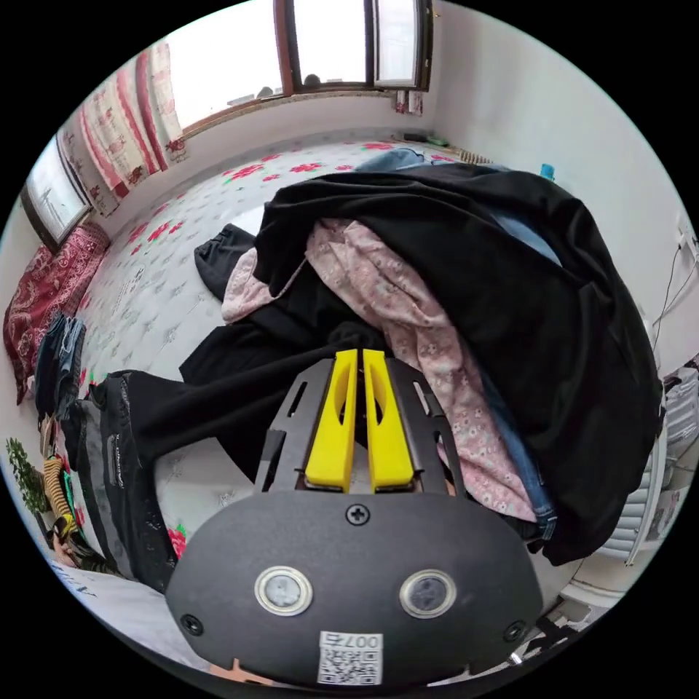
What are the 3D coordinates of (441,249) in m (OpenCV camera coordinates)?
(0.097, -0.115, 0.190)

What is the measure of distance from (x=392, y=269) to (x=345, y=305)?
77 mm

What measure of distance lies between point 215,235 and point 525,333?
29.77 inches

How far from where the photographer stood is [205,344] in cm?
32.2

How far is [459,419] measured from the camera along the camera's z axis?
21.7cm

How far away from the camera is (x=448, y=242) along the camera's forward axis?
18.7 cm

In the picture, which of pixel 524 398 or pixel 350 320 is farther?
pixel 350 320

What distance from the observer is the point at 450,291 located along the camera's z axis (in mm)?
193

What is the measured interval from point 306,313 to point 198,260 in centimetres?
38.8

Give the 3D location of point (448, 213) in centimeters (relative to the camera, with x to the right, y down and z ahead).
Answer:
(11.0, -16.3, 18.5)

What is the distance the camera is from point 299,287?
0.307 meters

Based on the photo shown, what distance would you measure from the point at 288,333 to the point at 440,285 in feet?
0.726

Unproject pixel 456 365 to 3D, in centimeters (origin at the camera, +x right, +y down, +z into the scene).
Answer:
(11.8, 0.9, 21.4)

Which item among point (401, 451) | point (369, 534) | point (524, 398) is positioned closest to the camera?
point (369, 534)

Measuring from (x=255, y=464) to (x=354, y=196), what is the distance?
0.384 meters

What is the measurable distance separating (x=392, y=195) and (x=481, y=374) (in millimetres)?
235

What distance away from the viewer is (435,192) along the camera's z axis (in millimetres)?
190

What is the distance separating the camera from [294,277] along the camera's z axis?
1.035ft

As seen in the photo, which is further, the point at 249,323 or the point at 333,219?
the point at 249,323

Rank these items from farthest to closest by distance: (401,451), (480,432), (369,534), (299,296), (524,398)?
(299,296), (480,432), (524,398), (401,451), (369,534)

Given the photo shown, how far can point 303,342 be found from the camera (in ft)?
0.975

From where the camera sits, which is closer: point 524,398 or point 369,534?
point 369,534

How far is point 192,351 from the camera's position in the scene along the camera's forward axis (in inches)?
12.99
